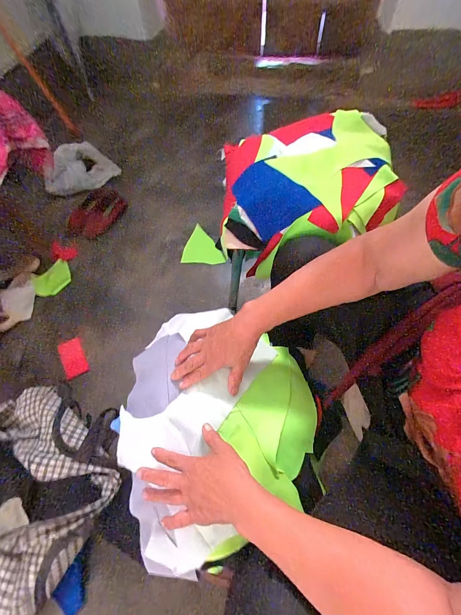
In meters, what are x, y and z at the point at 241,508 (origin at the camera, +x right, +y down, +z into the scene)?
(0.013, 0.235, 0.326)

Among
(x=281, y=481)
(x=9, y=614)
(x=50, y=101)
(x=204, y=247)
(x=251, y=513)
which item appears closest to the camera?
(x=251, y=513)

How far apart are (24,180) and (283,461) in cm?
112.7

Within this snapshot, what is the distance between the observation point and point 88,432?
0.70 m

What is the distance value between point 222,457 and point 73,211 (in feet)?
3.52

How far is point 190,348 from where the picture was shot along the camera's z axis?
0.48m

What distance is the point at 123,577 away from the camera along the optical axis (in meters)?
0.59

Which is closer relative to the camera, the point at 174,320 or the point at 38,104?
the point at 174,320

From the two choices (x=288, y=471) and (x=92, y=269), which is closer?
(x=288, y=471)

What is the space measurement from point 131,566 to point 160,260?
92.4cm

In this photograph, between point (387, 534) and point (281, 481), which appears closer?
point (387, 534)

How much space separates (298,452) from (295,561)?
167 millimetres

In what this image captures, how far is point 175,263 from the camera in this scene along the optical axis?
3.784ft

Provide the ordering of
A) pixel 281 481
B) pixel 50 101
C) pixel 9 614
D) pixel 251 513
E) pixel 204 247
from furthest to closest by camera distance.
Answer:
pixel 50 101 → pixel 204 247 → pixel 9 614 → pixel 281 481 → pixel 251 513

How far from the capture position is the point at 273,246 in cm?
52.8

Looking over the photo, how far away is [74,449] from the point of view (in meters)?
0.64

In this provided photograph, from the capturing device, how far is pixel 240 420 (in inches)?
17.47

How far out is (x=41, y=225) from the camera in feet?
3.37

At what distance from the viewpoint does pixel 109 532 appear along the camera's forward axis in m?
0.59

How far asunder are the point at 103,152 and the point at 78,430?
129.7 cm

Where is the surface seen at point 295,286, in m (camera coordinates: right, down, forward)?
(0.098, -0.032, 0.426)

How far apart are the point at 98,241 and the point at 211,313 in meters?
0.76

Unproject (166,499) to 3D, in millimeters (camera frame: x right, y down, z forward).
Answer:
(-87, 261, 381)
